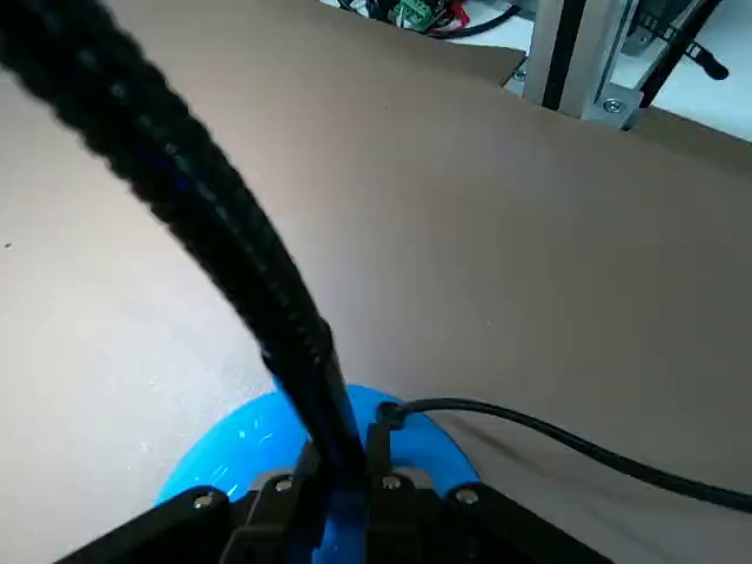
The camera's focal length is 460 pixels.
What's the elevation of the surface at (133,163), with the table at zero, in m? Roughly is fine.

0.17

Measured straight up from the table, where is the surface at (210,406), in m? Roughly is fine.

0.00

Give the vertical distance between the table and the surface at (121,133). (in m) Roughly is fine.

0.17

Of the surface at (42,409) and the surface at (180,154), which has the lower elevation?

surface at (42,409)

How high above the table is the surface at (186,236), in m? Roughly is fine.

0.16

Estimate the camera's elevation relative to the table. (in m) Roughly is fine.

0.20

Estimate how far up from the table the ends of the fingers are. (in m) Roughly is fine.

0.04

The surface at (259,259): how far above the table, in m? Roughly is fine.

0.15

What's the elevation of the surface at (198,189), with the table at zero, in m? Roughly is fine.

0.16

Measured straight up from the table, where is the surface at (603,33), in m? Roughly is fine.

0.05

